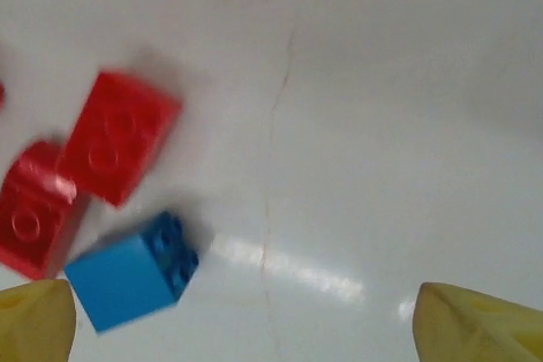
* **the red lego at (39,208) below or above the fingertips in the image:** above
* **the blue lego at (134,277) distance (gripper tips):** 9cm
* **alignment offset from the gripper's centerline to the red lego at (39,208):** left 9cm; down 4cm
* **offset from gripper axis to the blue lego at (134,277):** left 4cm; down 5cm
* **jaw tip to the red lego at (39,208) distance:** 13cm
